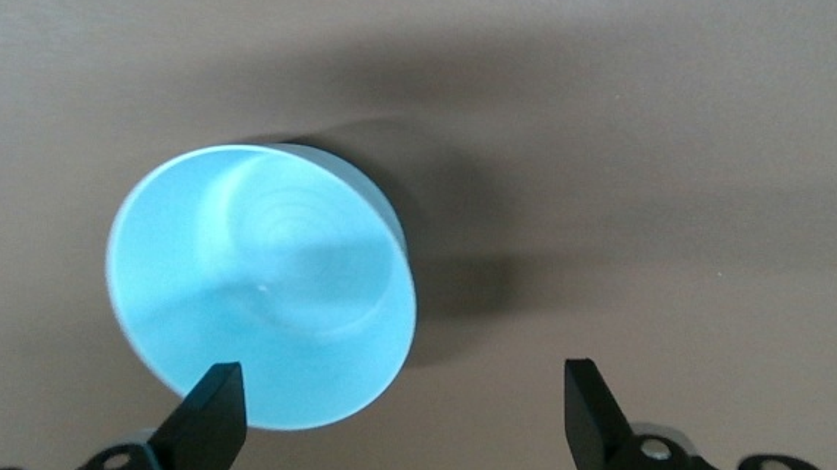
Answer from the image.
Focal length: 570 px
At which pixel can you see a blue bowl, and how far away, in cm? [261, 283], 26.4 cm
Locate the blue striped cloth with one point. blue striped cloth not visible
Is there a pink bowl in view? no
